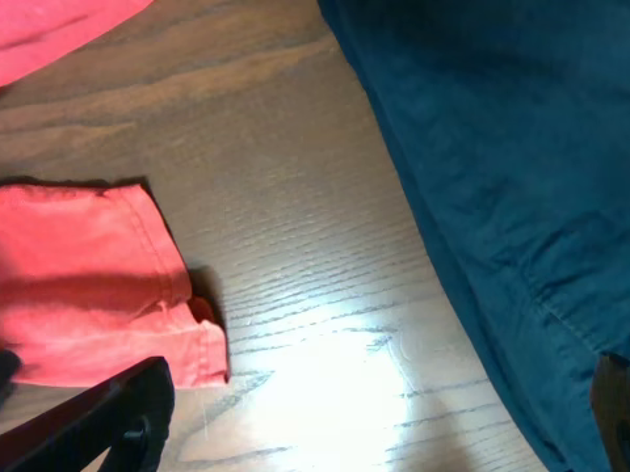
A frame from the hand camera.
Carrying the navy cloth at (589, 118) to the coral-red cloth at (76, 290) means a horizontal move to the left in the frame.
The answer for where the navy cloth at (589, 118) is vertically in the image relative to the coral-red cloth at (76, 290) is up.
